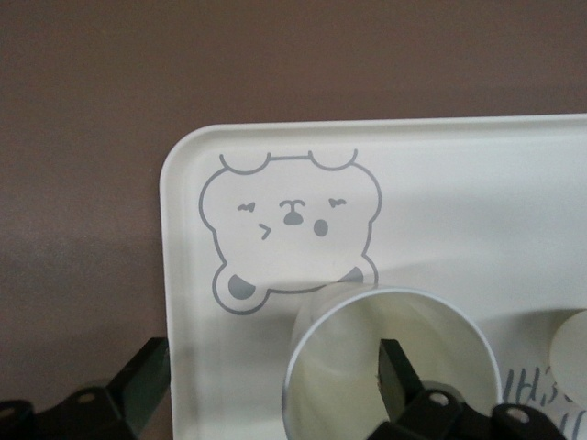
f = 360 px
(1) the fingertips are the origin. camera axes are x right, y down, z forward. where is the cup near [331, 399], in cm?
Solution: 3.0, 3.3, 2.9
